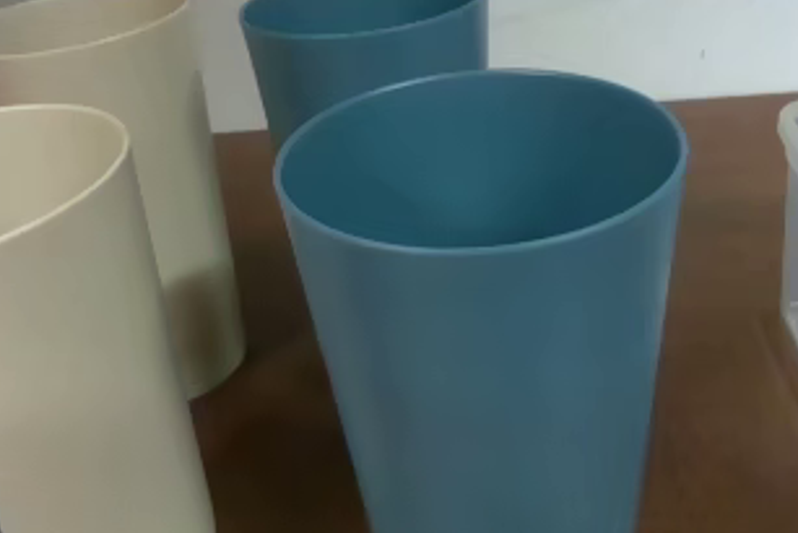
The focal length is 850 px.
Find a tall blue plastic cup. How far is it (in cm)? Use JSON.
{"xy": [482, 185], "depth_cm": 24.0}
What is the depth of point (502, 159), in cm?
23.6
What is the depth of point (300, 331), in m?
0.417
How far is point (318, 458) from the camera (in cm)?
34.3
